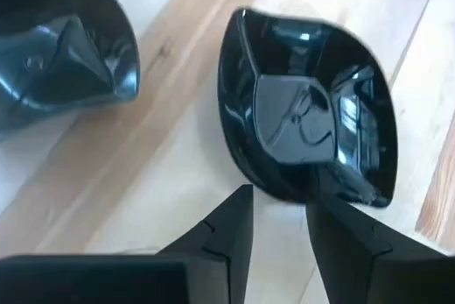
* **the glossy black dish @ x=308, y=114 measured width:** 8 cm
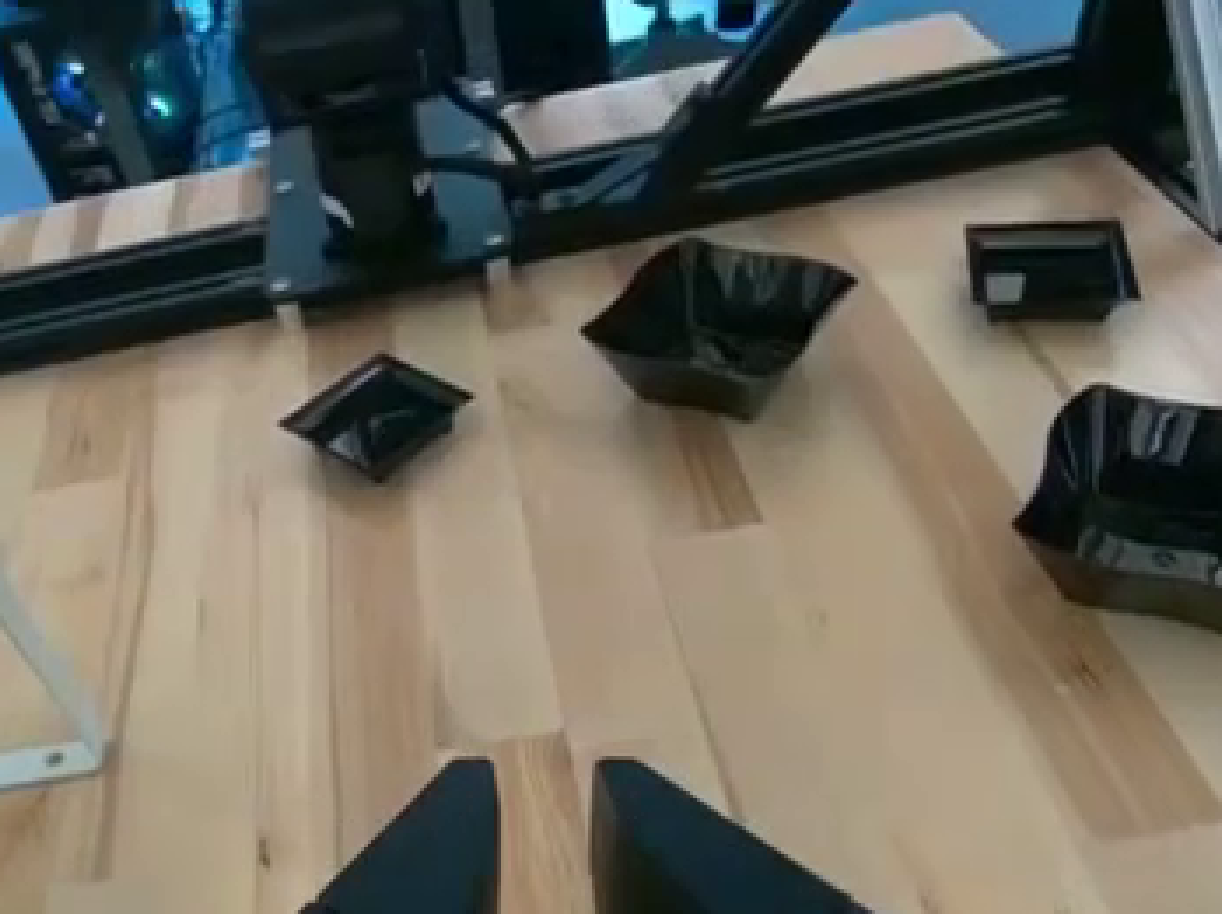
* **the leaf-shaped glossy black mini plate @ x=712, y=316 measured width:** 8 cm
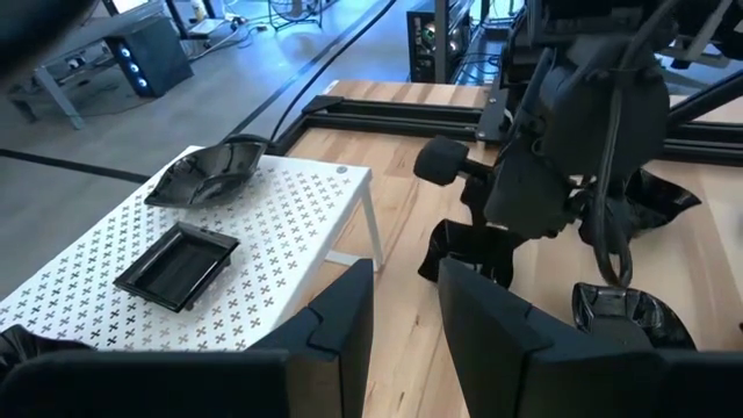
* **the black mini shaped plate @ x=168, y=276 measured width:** 6 cm
